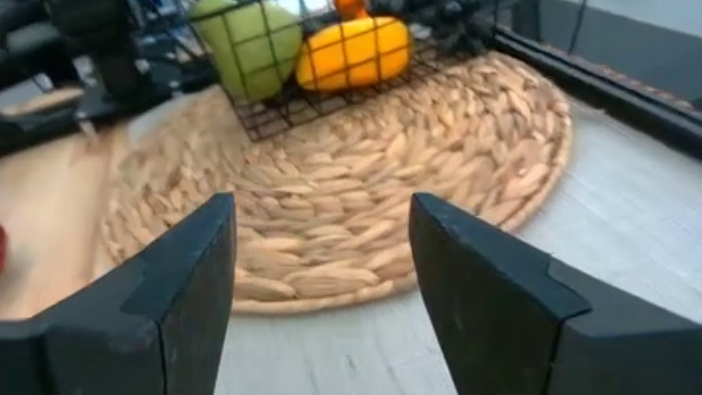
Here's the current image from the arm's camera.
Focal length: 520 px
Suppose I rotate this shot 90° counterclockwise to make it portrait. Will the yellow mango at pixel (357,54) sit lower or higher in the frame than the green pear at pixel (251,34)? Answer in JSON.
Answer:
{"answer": "higher"}
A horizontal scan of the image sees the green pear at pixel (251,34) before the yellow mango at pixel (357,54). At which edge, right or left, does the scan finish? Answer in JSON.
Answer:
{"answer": "right"}
